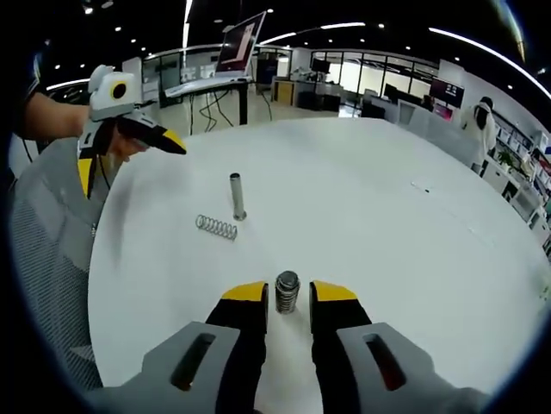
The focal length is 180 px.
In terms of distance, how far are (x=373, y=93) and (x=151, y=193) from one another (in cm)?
545.0

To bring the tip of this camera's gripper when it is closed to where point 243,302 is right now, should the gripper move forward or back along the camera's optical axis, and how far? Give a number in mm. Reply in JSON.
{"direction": "back", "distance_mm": 46}

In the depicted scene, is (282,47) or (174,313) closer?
(174,313)

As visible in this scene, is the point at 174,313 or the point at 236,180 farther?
the point at 236,180

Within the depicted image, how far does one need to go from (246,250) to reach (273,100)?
5297 mm

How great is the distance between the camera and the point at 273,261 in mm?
175

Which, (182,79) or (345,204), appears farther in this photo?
(182,79)

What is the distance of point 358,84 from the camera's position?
4105 millimetres

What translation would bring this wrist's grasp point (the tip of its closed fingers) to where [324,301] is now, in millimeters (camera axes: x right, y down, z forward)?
(17, -14, -46)

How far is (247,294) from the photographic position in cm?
8.6

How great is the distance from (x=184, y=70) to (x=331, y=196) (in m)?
5.819

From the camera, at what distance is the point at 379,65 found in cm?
359.2

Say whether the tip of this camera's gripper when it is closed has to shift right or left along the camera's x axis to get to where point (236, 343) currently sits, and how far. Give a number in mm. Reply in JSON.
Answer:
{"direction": "left", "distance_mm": 21}

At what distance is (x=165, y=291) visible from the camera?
0.439 ft

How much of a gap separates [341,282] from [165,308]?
0.554 feet

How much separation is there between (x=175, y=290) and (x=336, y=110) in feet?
17.618

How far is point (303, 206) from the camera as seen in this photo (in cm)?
24.3

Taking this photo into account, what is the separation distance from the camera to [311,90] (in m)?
4.159

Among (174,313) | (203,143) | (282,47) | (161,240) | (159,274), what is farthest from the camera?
(282,47)

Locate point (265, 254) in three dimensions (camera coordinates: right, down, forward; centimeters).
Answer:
(-1.7, 5.1, 18.1)

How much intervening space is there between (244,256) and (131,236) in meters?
0.161

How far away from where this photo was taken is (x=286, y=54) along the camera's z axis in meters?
4.454

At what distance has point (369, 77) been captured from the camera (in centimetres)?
394.1

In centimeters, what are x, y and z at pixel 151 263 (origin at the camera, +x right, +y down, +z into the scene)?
(-14.5, 6.6, 15.4)

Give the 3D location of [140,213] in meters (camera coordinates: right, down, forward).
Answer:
(-0.211, 0.014, 0.211)

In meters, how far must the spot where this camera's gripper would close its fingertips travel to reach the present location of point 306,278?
0.042

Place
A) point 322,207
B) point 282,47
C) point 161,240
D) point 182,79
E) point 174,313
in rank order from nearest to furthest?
1. point 174,313
2. point 161,240
3. point 322,207
4. point 182,79
5. point 282,47
